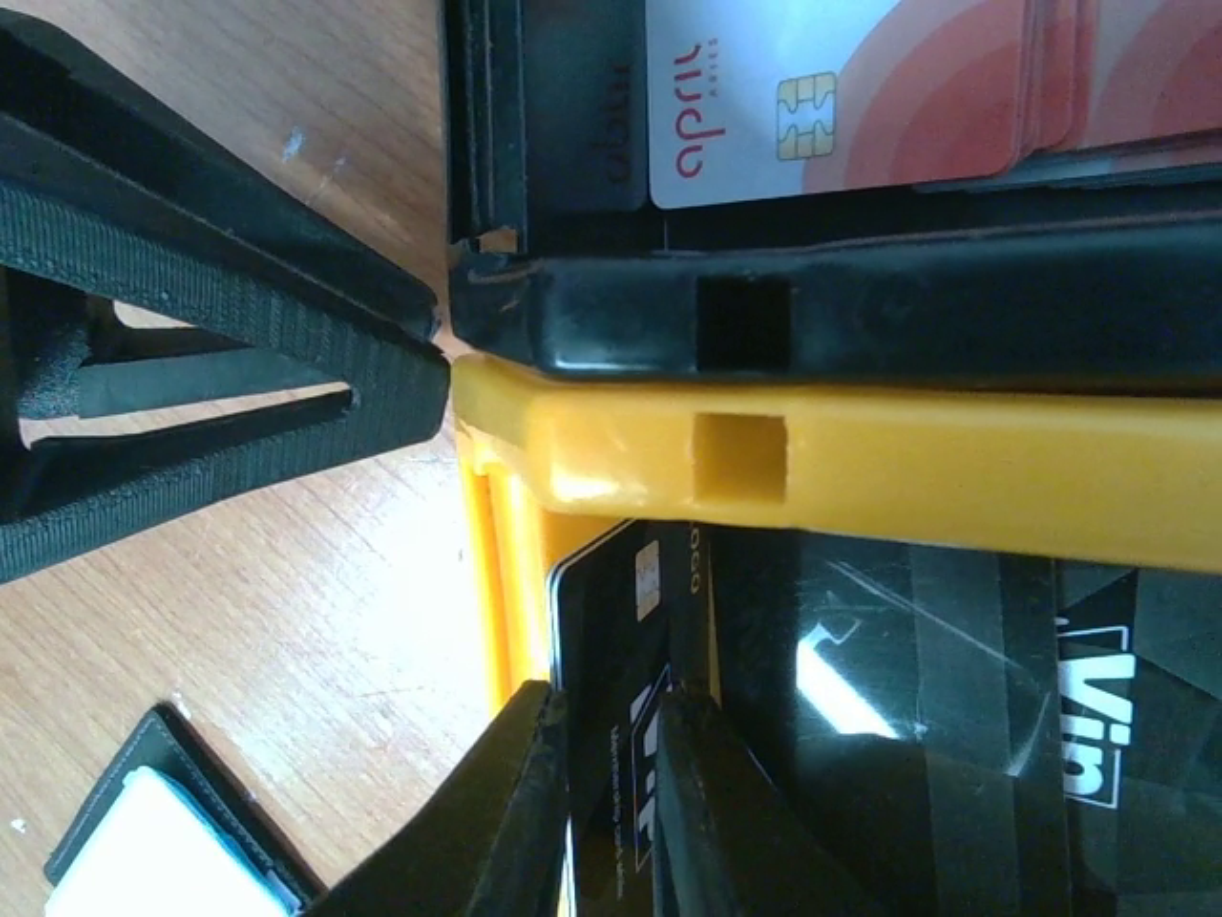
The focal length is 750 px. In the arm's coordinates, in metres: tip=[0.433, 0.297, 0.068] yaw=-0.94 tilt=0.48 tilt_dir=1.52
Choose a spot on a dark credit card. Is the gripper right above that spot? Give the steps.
Dark credit card: at (611, 612)
Spot straight below the gripper: (621, 709)
Gap right in the picture ≈ -0.001 m
Gap up in the picture ≈ 0.013 m
Picture right, in the arm's axes = (cos(yaw), sin(yaw)) = (cos(-0.94), sin(-0.94)) = (0.590, -0.808)
Picture up, in the arm's axes = (-sin(yaw), cos(yaw)) = (0.808, 0.590)
Move = gap right × picture right + gap up × picture up = -0.001 × (0.590, -0.808) + 0.013 × (0.808, 0.590) = (0.010, 0.008) m
Target = tip + move = (0.433, 0.297) + (0.010, 0.008) = (0.443, 0.305) m
Length of the move = √(0.010² + 0.008²) = 0.013 m
Lined up (within 0.02 m)? 0.013 < 0.02, so yes
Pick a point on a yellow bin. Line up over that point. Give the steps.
Yellow bin: at (860, 459)
Spot straight below the gripper: (621, 709)
Gap right in the picture ≈ 0.030 m
Gap up in the picture ≈ 0.039 m
Picture right, in the arm's axes = (cos(yaw), sin(yaw)) = (cos(-0.94), sin(-0.94)) = (0.590, -0.808)
Picture up, in the arm's axes = (-sin(yaw), cos(yaw)) = (0.808, 0.590)
Move = gap right × picture right + gap up × picture up = 0.030 × (0.590, -0.808) + 0.039 × (0.808, 0.590) = (0.049, -0.001) m
Target = tip + move = (0.433, 0.297) + (0.049, -0.001) = (0.482, 0.296) m
Length of the move = √(0.049² + (-0.001)²) = 0.049 m
Lined up to begin with (within 0.02 m)? 0.049 ≥ 0.02, so no
